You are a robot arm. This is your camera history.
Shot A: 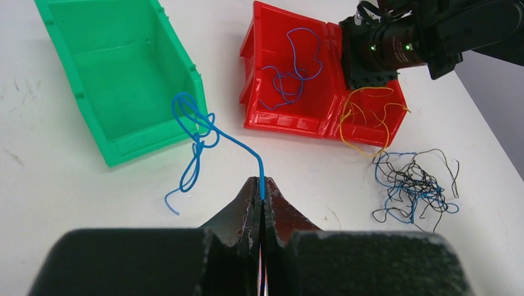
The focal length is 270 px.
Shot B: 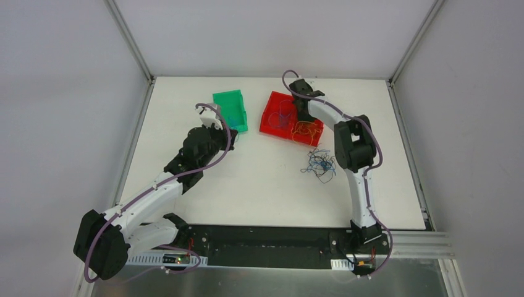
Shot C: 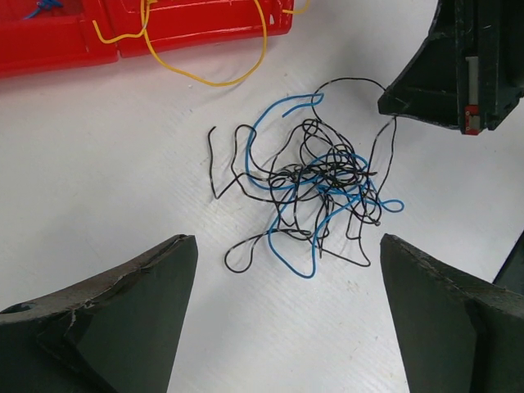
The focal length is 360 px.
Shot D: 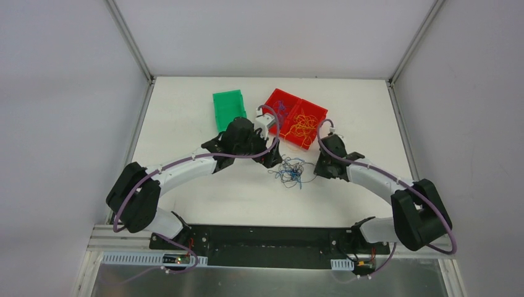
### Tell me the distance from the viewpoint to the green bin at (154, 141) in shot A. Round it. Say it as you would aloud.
Twelve inches

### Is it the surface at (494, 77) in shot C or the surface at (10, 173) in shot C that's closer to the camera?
The surface at (494, 77) in shot C

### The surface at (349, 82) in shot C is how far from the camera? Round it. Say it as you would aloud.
Twelve inches

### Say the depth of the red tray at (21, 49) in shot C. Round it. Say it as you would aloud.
Eight inches

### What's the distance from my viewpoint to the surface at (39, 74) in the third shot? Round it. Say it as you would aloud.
Ten inches

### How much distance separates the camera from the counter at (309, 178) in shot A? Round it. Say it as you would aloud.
Fifteen inches

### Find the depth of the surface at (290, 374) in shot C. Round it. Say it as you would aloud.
Ten inches

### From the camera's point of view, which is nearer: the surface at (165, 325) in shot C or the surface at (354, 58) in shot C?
The surface at (165, 325) in shot C

